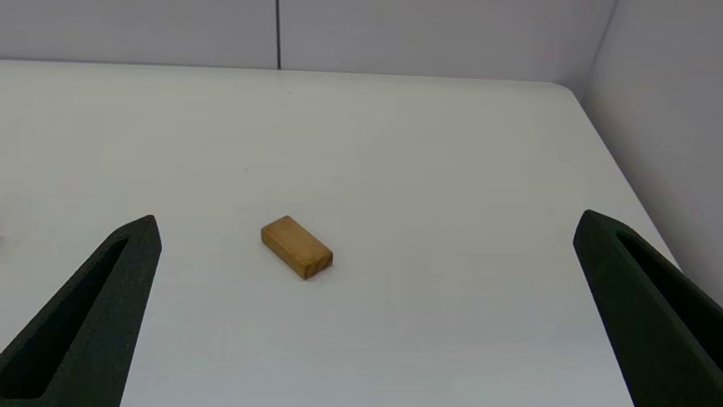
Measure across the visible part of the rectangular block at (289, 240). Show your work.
Actual size ≈ 5.9 cm
Edges: (270, 223), (322, 271)
Size in pixels = √((322 - 270)² + (271 - 223)²) = 71 px
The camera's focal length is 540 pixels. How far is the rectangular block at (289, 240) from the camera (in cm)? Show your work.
Depth = focal length × actual size / size in pixels = 540 × 5.9 / 71 = 44.9 cm
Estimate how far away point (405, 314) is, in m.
0.399
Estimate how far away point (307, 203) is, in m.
0.501
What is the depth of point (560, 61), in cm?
69.3
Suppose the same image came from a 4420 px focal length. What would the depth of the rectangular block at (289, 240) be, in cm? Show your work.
Depth = focal length × actual size / size in pixels = 4420 × 5.9 / 71 = 367.3 cm
